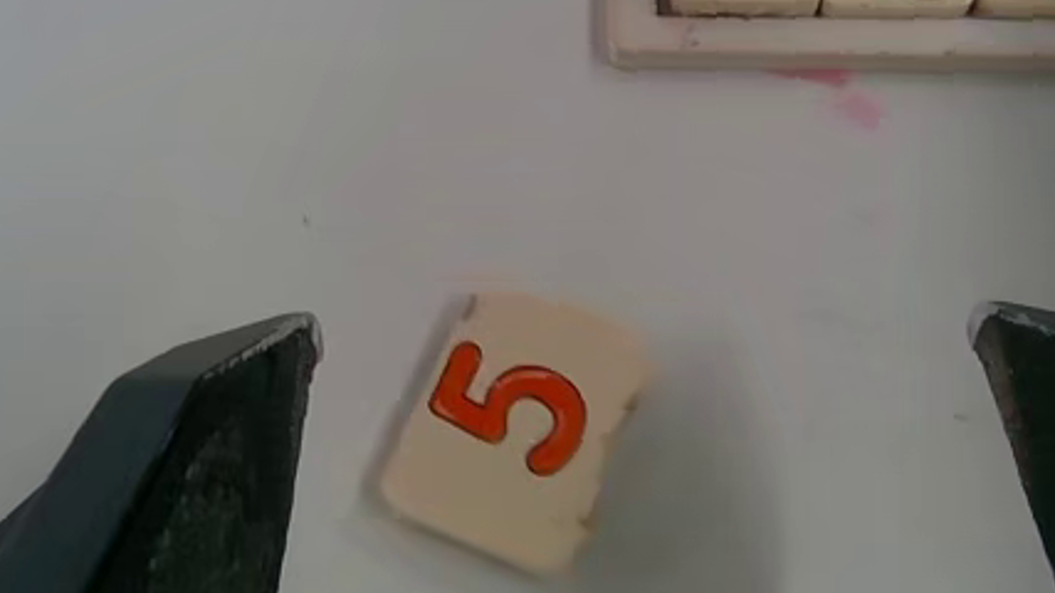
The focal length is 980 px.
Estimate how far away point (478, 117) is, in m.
0.16
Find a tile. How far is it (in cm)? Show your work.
Position in the image: (512, 428)
Endpoints: (464, 545), (569, 305)
Apparent size = √((569 − 464)² + (545 − 305)²) = 262 px
Real size ≈ 3.6 cm
Depth = focal length × real size ÷ apparent size = 980 × 3.6 ÷ 262 = 13.5 cm
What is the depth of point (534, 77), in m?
0.17
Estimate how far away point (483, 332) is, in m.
0.14
